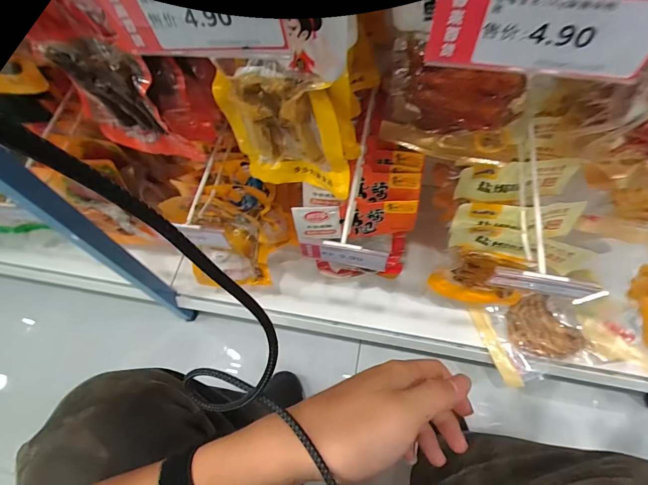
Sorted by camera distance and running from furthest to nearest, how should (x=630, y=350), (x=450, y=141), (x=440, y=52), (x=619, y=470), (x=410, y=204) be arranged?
1. (x=630, y=350)
2. (x=410, y=204)
3. (x=450, y=141)
4. (x=619, y=470)
5. (x=440, y=52)

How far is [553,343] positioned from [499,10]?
64.5cm

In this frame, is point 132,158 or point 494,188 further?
point 132,158

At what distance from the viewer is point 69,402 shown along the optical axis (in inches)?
11.71

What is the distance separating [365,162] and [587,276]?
18.73 inches

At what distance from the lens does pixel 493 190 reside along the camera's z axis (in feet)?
1.72

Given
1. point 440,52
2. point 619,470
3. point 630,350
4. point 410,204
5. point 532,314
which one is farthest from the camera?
point 532,314

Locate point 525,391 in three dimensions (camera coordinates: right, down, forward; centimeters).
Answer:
(40.0, 29.5, 74.3)

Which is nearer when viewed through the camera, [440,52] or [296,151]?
[440,52]

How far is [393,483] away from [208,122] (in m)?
0.67

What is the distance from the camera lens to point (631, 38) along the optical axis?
0.17 metres

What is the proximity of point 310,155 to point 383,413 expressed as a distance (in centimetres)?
25.8

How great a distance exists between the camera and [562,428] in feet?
2.31

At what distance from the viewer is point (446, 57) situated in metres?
0.19

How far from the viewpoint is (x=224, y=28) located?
0.666 ft

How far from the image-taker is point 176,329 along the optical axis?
873mm

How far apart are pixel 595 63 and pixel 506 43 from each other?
4.3 centimetres

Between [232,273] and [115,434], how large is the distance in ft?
1.26

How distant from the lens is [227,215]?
55.2 cm

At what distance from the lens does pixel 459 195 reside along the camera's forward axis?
0.55 m

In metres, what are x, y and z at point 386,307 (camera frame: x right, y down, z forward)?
(0.123, 0.127, 0.730)

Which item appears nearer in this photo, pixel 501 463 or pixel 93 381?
pixel 93 381

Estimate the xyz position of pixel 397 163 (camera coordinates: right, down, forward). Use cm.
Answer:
(10.5, -11.2, 53.1)
